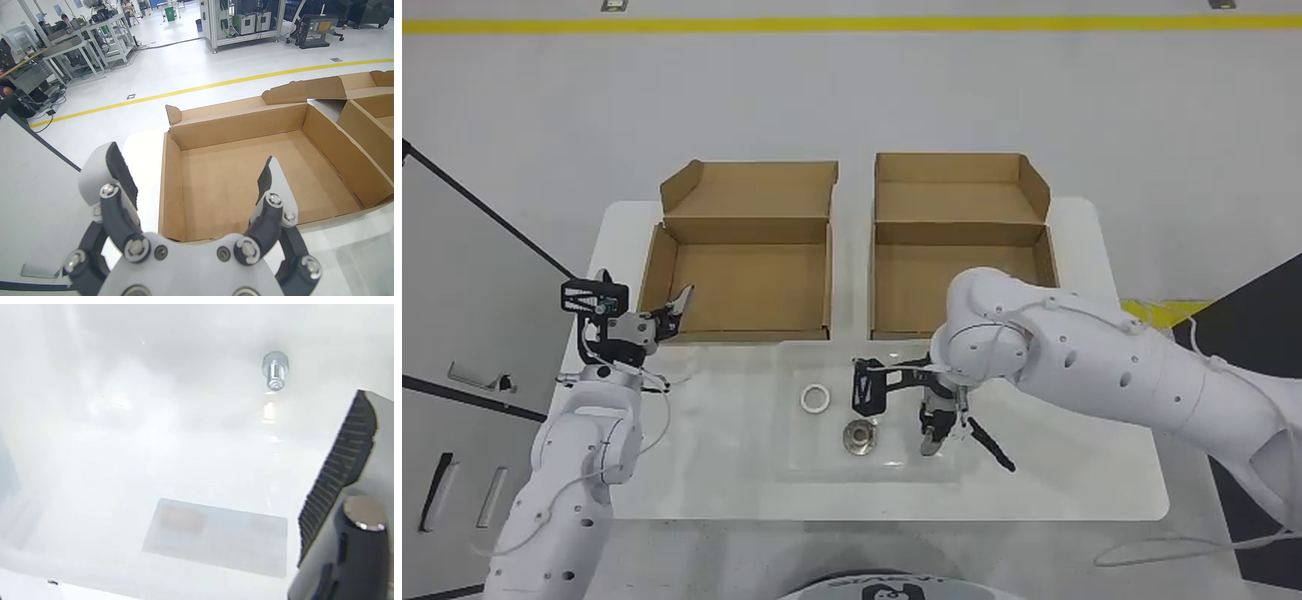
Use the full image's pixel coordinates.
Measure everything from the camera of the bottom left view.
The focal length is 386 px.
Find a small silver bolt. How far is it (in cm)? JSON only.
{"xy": [273, 371], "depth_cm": 18.3}
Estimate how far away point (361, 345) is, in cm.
17.4
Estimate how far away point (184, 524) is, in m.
0.18
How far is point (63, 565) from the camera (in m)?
0.16
